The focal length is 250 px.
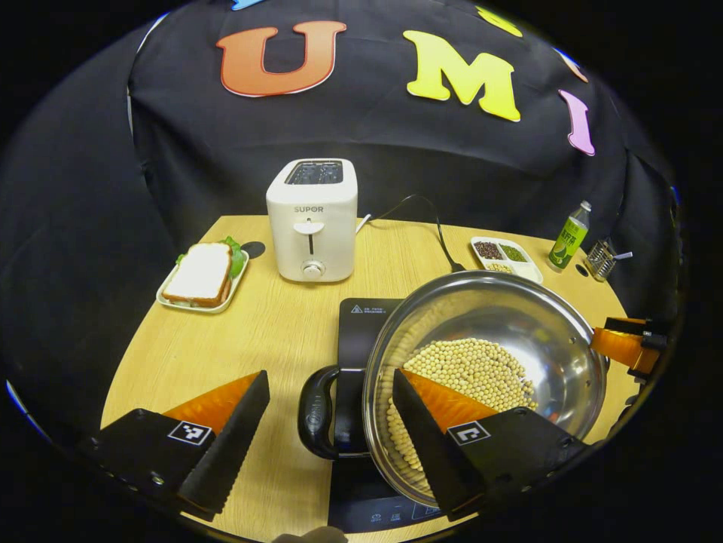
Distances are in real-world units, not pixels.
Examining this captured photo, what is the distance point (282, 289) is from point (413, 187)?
0.42 m

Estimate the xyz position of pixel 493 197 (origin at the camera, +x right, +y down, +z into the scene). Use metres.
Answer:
(0.379, -0.237, 0.582)

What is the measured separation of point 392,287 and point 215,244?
285 mm

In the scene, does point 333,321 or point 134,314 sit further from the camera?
point 134,314

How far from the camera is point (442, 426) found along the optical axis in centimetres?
8.1

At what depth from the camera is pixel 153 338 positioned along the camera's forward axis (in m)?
0.23

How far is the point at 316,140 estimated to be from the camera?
1.465 feet

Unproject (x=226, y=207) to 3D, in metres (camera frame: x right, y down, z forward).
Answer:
(-0.335, -0.185, 0.517)

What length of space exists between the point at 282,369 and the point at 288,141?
494mm

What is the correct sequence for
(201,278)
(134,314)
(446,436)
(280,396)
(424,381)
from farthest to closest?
1. (134,314)
2. (201,278)
3. (280,396)
4. (424,381)
5. (446,436)

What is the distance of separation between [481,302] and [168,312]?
41.5 cm

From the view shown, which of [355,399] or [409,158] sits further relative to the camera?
[409,158]

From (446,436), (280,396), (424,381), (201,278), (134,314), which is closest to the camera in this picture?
(446,436)

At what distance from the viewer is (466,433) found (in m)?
0.07

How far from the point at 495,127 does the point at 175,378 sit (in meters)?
0.83

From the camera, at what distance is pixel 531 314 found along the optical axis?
228 millimetres

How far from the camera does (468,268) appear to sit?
0.42 m

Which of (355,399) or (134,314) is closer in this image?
(355,399)

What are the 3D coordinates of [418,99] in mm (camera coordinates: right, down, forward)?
(139, -428, 391)

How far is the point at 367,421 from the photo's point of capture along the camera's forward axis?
11.8 cm

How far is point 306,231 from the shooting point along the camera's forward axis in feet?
0.90

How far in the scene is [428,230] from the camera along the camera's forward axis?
51.4 centimetres

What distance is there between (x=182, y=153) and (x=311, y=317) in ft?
1.75
